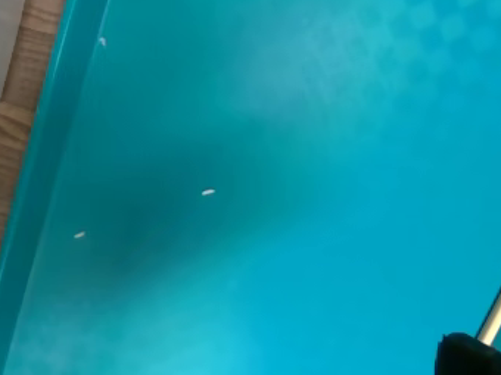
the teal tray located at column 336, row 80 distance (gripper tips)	19 centimetres.
